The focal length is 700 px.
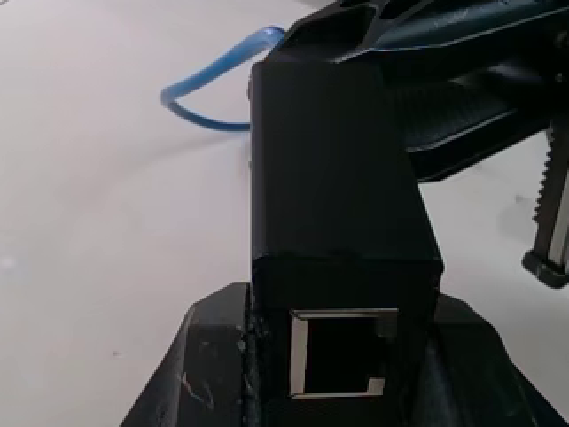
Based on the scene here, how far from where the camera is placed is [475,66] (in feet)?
0.372

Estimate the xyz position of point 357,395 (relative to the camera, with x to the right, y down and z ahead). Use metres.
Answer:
(0.008, 0.021, 0.082)

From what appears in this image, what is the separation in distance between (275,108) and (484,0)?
42mm

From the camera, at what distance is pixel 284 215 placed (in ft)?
0.263

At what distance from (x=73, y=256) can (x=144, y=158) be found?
0.282 feet

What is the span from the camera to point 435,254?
0.250ft

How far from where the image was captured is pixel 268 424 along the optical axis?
0.273 ft

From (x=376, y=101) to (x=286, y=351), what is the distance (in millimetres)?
38

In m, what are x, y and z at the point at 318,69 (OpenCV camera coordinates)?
(0.005, -0.020, 0.100)

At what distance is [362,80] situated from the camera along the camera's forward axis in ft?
0.323

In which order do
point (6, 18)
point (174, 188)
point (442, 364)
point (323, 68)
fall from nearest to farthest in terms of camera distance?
point (442, 364)
point (323, 68)
point (174, 188)
point (6, 18)

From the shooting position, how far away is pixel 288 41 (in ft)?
0.388

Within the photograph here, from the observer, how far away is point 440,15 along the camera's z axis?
0.108 m

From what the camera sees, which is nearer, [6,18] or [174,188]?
[174,188]

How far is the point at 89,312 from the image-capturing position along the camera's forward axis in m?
0.262

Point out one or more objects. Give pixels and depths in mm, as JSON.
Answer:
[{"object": "small black box", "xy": [337, 176], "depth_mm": 86}]
